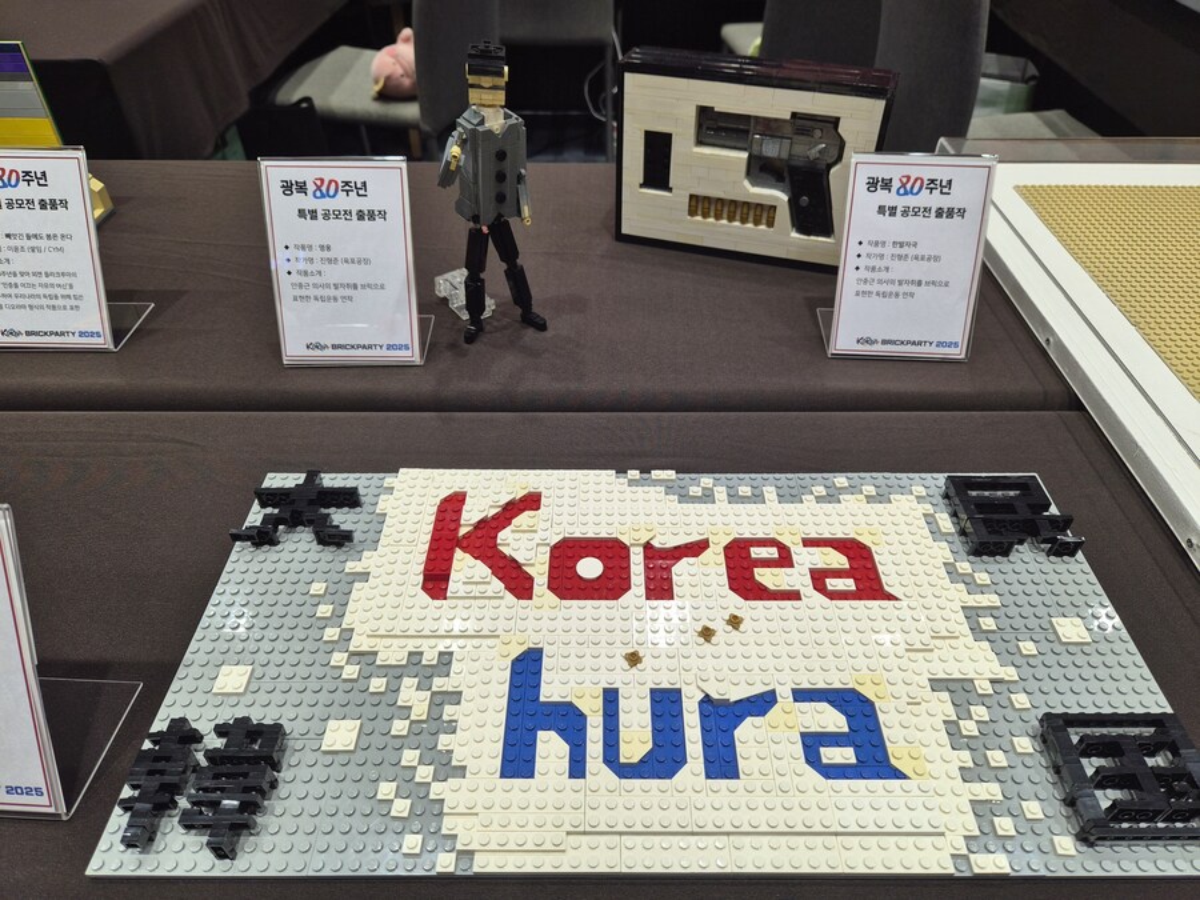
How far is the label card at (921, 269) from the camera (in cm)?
62.4
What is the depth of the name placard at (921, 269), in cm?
62.4
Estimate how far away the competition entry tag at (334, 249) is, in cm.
62.1
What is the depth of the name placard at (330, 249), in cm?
62.1
